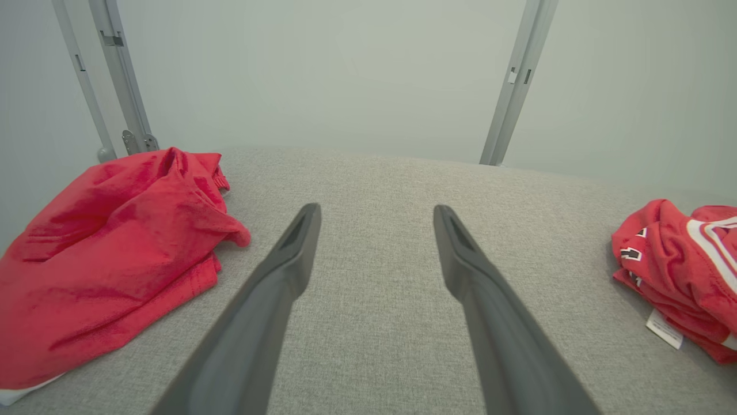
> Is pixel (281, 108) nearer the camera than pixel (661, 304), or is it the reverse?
pixel (661, 304)
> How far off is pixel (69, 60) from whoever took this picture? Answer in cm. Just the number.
56.8
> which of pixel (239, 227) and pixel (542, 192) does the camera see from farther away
pixel (542, 192)
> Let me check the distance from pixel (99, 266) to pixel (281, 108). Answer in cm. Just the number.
64.3
